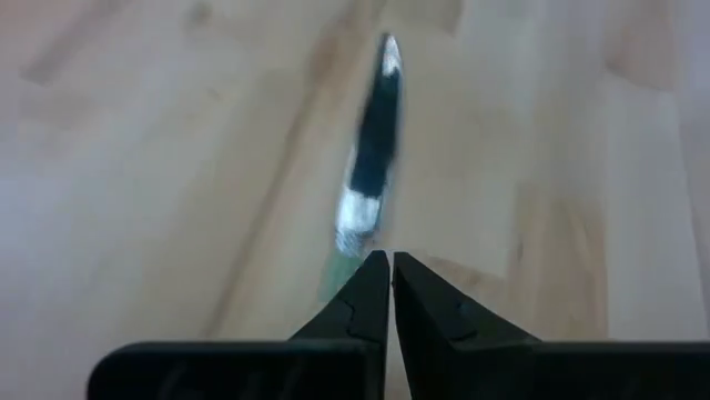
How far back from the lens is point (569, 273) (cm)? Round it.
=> 15
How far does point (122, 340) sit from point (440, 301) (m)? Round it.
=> 0.11
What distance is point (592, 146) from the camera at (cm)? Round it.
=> 18
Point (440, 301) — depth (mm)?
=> 72
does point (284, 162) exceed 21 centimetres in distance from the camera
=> Nope.
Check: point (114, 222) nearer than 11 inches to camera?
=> Yep.
